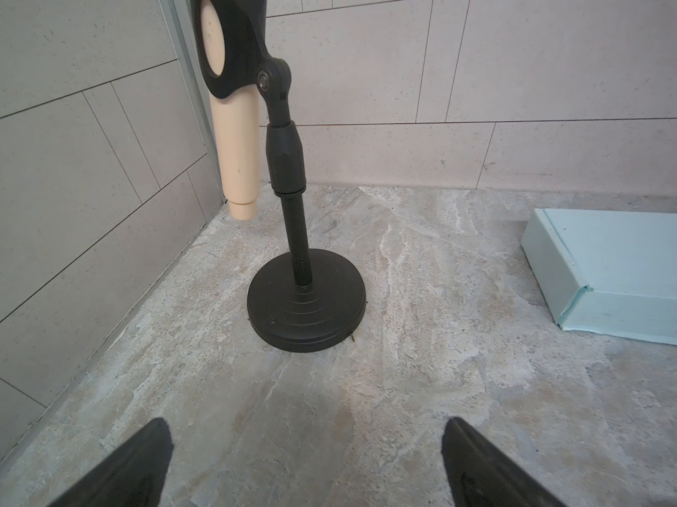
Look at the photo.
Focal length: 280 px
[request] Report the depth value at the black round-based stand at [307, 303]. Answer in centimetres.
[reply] ~24.9 cm
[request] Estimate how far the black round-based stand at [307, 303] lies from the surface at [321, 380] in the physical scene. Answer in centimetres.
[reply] ~6.2 cm
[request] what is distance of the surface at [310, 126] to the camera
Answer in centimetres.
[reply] ~43.9 cm
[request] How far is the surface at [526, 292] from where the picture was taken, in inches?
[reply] ~11.0 in
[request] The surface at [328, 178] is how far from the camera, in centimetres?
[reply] ~48.0 cm
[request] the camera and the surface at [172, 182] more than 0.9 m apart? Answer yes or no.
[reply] no
